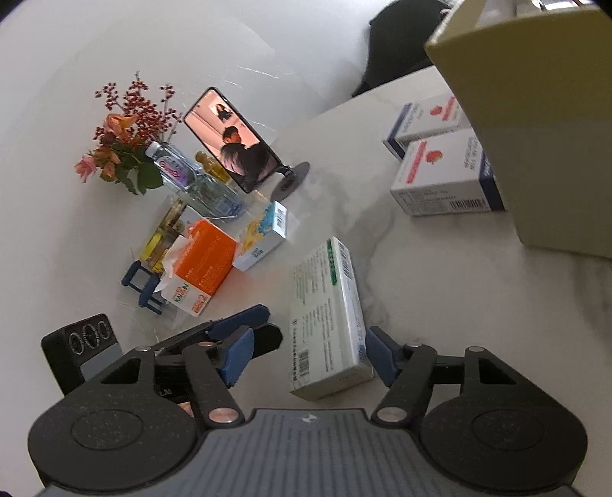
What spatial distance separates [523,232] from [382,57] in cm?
107.1

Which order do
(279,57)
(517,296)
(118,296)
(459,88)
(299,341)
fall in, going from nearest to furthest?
(459,88) → (517,296) → (299,341) → (118,296) → (279,57)

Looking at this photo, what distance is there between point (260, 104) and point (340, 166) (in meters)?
0.545

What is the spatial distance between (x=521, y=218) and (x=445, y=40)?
0.091m

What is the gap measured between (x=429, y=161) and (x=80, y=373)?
0.975 feet

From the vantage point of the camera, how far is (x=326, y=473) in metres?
0.041

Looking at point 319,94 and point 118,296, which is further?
point 319,94

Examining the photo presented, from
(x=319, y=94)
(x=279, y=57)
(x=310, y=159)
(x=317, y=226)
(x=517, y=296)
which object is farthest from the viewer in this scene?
(x=319, y=94)

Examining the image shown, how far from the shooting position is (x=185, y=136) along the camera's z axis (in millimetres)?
623

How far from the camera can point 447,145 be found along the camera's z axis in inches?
6.81

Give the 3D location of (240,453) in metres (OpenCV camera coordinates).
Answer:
(-0.013, 0.036, 0.045)

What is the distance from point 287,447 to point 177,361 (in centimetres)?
5.3

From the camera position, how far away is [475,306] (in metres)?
0.134

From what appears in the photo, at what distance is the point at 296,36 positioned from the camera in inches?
30.04

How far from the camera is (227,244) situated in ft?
1.305

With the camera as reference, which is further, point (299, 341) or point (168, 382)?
point (299, 341)

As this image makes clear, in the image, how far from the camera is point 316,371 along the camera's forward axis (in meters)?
0.159

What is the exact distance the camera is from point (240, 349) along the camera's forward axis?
0.106m

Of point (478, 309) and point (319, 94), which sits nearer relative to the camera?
point (478, 309)

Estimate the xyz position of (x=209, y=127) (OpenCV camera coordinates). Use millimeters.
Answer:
(-145, -202, 369)

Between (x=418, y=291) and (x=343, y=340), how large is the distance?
0.056 metres

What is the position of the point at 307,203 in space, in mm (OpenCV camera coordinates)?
(-1, -76, 351)

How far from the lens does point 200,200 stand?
53.4 cm
